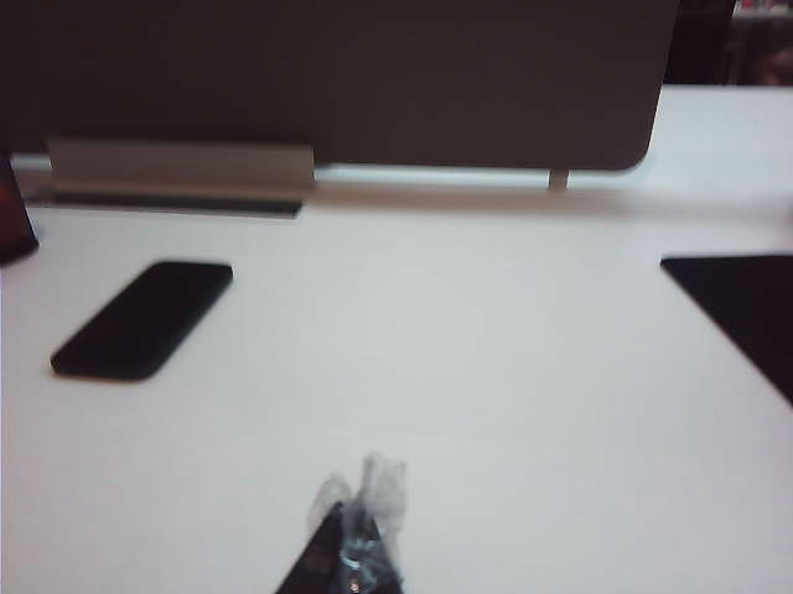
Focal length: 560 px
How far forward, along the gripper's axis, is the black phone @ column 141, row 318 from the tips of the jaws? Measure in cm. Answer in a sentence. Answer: Moving straight along its axis, the tool tip reaches the level of the black phone @ column 141, row 318 after 31.1 cm.
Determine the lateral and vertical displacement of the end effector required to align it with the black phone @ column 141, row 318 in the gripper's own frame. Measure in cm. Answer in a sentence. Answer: The in-plane displacement from the gripper axis to the black phone @ column 141, row 318 amounts to 20.8 cm to the left and 17.2 cm down.
